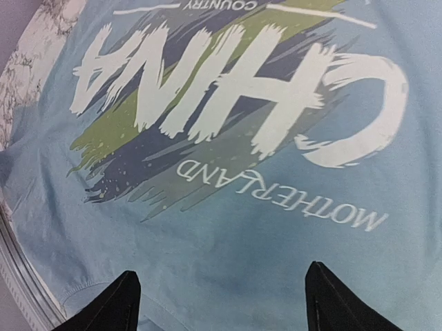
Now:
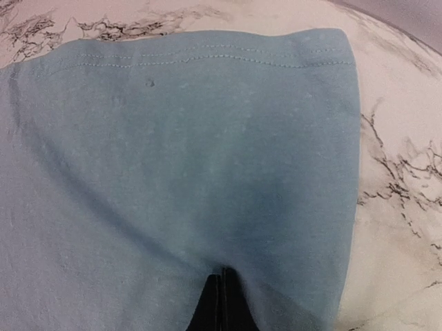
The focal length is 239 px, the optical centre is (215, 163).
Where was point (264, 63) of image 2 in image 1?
out of view
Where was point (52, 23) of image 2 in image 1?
out of view
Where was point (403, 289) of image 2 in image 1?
out of view
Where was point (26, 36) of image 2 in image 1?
out of view
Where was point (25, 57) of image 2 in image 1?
out of view
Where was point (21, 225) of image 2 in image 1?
out of view
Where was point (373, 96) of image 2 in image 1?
out of view
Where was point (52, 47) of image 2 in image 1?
out of view
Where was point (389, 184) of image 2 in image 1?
out of view
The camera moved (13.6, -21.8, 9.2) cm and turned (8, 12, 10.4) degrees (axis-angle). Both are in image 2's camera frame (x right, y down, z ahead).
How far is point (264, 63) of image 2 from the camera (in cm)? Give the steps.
Match in image 1: out of view, so can't triangulate
Depth by eye: about 11.5 cm
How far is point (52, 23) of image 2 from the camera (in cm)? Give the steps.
Match in image 1: out of view, so can't triangulate
Depth by eye: about 15.9 cm
